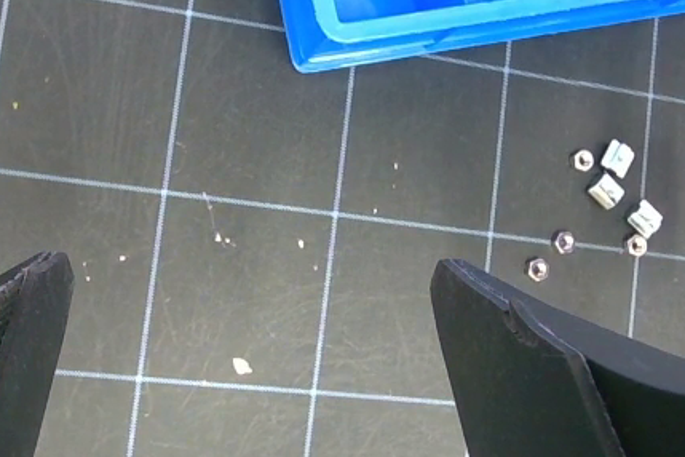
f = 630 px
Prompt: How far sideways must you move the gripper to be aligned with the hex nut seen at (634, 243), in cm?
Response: right by 25.4

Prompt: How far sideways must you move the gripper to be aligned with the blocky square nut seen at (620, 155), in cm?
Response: right by 24.2

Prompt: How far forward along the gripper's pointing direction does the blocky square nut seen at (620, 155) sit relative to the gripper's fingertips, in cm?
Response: 20.2

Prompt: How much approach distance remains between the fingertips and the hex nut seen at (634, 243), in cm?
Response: 15.9

